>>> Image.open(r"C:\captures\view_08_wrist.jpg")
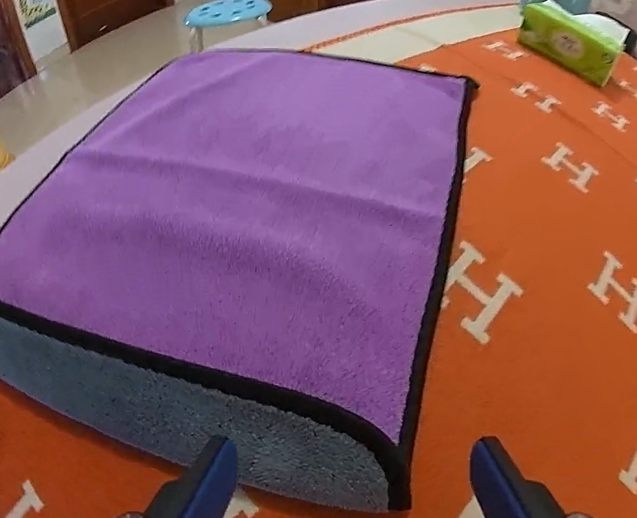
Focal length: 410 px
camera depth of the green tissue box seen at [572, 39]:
38.6 cm.
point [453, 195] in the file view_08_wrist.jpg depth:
24.0 cm.
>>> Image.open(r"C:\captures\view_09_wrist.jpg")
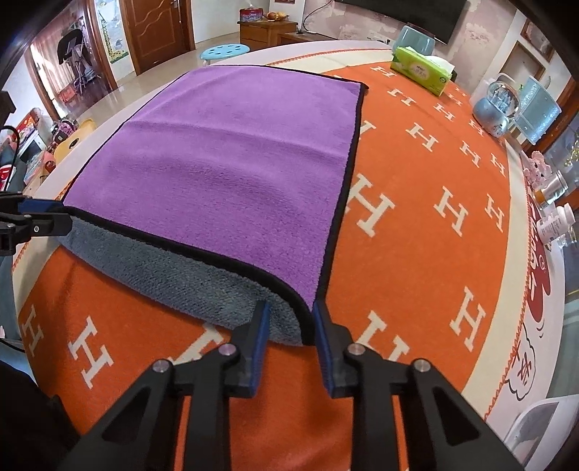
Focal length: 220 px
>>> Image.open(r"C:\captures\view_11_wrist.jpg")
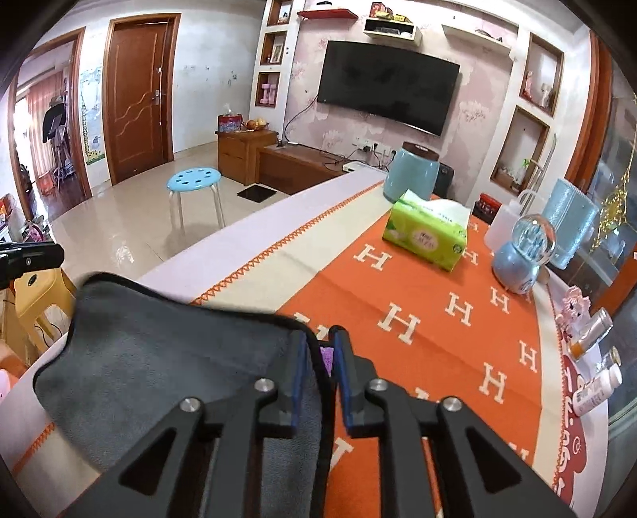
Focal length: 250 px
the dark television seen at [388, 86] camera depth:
139.5 cm.
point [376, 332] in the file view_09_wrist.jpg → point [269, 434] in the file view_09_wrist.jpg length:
10.3 cm.
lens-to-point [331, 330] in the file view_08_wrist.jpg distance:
18.3 cm.
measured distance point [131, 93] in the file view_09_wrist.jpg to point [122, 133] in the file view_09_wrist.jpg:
15.3 cm.
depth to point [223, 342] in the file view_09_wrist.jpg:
12.8 cm.
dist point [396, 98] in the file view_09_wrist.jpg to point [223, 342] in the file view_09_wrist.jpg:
40.3 cm.
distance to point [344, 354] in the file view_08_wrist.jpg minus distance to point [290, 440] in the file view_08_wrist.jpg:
3.9 cm.
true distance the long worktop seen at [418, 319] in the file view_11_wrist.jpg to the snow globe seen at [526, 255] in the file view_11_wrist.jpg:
27.2 cm.
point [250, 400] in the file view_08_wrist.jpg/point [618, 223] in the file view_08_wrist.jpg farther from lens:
Point [618, 223] in the file view_08_wrist.jpg.
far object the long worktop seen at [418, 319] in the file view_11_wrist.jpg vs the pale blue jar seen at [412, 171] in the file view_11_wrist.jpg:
The pale blue jar.
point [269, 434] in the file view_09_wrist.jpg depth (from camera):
10.7 cm.
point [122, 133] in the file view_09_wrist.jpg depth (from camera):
18.6 cm.
